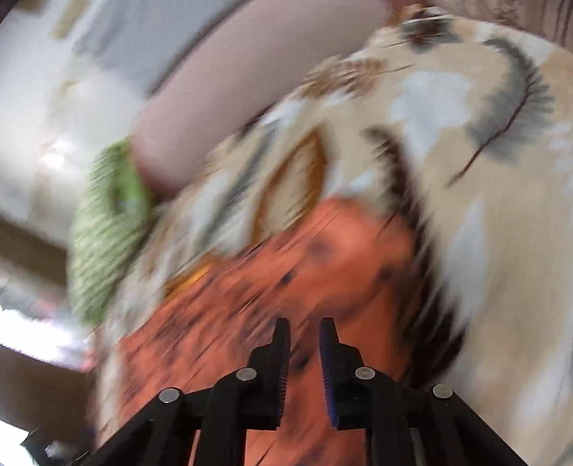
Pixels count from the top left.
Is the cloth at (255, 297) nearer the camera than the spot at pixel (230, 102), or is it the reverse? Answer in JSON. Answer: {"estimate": "cloth at (255, 297)"}
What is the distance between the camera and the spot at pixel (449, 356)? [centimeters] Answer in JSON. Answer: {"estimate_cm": 11.0}
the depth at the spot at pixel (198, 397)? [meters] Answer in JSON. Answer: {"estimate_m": 0.069}
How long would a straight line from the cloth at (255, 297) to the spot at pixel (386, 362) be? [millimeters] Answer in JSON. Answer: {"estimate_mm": 131}
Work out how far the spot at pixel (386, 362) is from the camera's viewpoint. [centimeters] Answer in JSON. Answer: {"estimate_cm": 12.4}
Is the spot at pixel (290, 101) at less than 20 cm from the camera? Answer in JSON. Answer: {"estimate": false}
